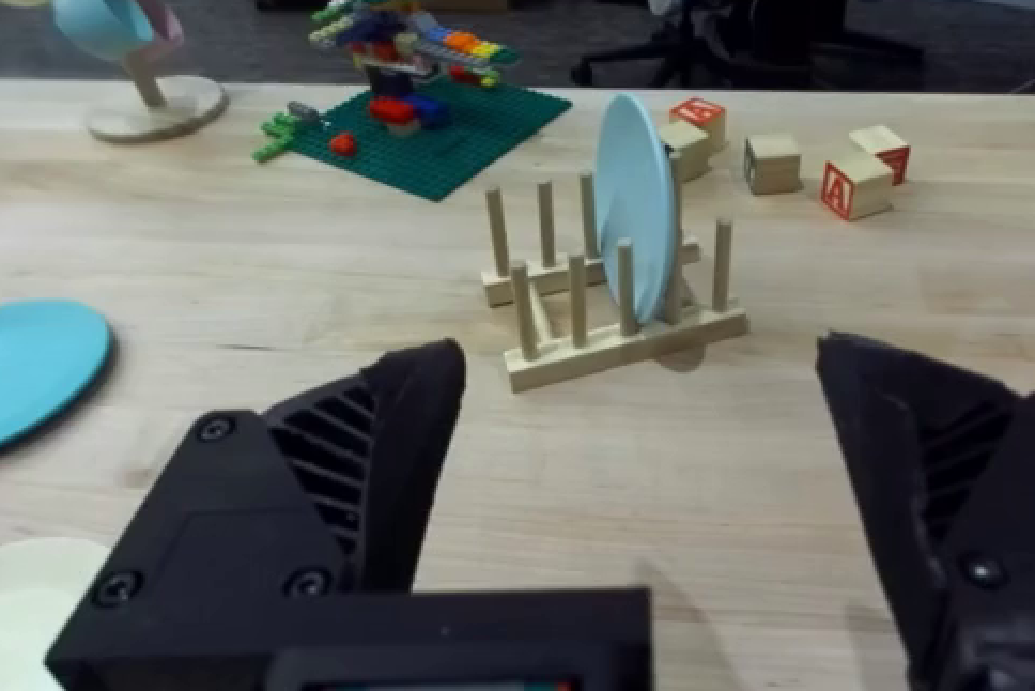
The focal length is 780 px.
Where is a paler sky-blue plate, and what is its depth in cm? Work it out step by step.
Position in the image: (636, 208)
Edge pixels: (631, 94), (641, 323)
Apparent size = √((641 − 631)² + (323 − 94)²) = 229 px
Real size ≈ 10.8 cm
Depth = focal length × real size ÷ apparent size = 780 × 10.8 ÷ 229 = 36.8 cm
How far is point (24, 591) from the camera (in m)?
0.31
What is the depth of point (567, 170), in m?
0.55
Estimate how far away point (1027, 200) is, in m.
0.51
